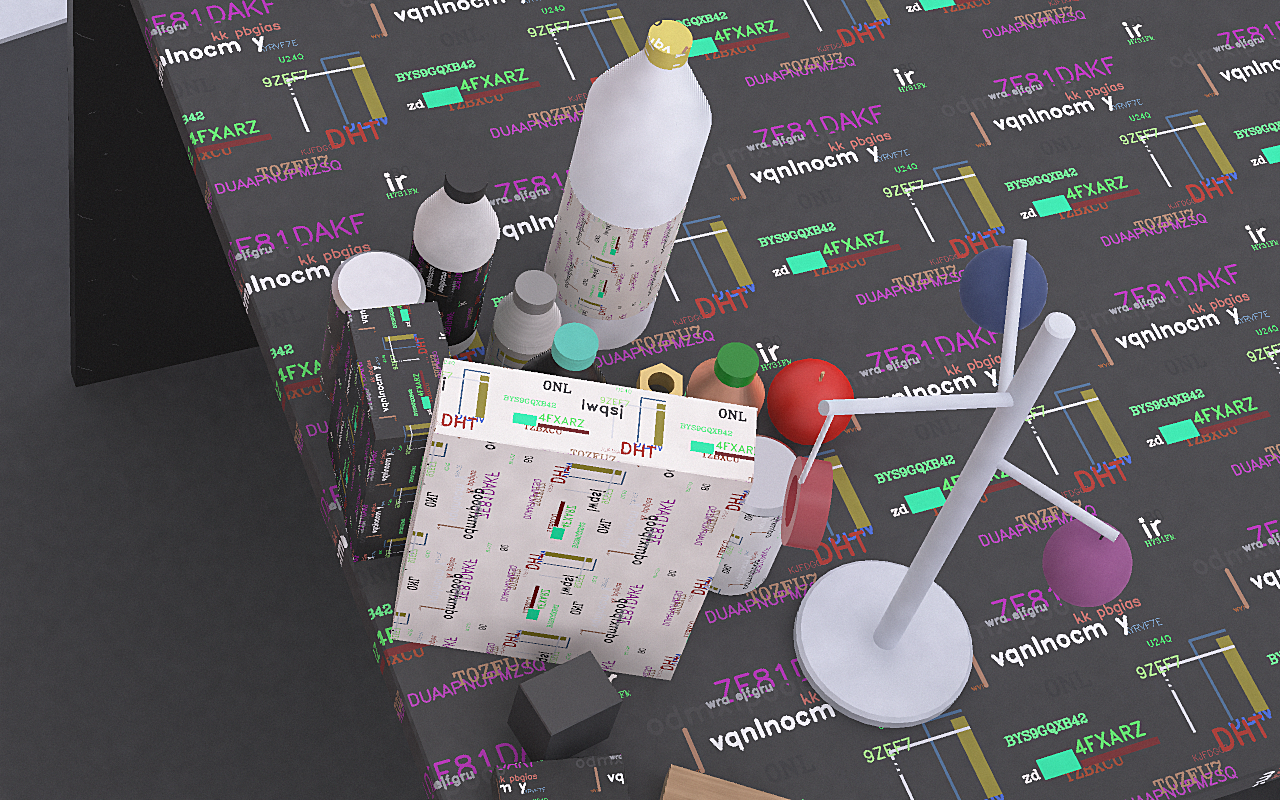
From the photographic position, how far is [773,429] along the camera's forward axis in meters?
1.936

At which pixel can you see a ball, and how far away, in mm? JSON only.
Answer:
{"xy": [1086, 565], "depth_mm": 1617}

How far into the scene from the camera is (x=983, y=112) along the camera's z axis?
2146 mm

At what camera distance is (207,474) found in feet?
9.060

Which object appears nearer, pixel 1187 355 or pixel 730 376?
pixel 730 376

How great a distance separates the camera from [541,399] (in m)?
1.585

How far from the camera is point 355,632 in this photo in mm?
2691

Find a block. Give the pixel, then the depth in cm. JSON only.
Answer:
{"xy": [564, 709], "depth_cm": 171.1}

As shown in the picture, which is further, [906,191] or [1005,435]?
[906,191]

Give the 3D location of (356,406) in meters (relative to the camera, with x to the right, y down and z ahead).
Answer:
(-0.190, 0.004, 1.727)

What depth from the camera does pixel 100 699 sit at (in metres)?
2.599

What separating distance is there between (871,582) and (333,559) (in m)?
1.002

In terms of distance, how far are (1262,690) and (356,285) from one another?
0.724m

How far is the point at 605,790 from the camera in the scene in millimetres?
1721

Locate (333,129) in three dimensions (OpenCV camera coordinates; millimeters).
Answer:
(-240, -212, 2015)

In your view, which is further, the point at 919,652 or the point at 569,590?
the point at 919,652

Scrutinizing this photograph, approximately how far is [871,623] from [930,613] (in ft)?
0.152

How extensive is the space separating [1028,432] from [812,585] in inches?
9.40

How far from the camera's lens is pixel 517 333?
1830 mm
